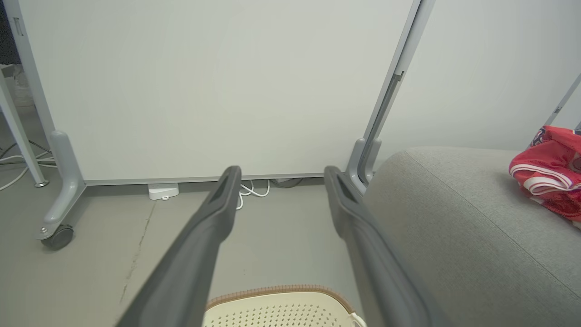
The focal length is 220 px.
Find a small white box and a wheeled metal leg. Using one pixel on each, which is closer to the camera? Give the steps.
Small white box: at (162, 191), depth ≈ 73.6 cm
Wheeled metal leg: at (55, 233), depth ≈ 51.7 cm
Comparison: 51.7 < 73.6
Answer: wheeled metal leg
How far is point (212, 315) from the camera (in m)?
0.368
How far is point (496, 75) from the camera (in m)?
0.853
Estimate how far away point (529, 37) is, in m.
0.791
